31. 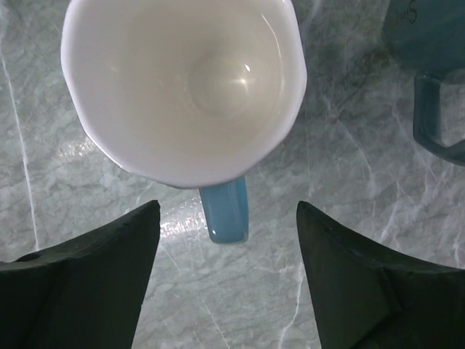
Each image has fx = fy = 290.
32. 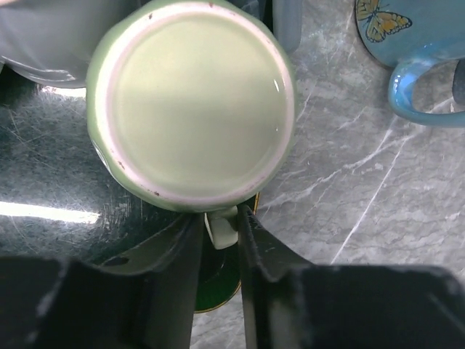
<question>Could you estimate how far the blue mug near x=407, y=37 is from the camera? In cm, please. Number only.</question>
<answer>17.4</answer>
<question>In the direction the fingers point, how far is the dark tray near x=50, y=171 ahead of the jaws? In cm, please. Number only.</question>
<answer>3.0</answer>
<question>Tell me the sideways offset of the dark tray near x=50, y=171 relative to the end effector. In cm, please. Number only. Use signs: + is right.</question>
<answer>-10.6</answer>
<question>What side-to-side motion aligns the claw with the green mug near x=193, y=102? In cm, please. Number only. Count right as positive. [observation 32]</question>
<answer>-0.8</answer>
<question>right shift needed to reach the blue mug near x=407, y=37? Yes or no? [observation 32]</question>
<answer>Yes.</answer>
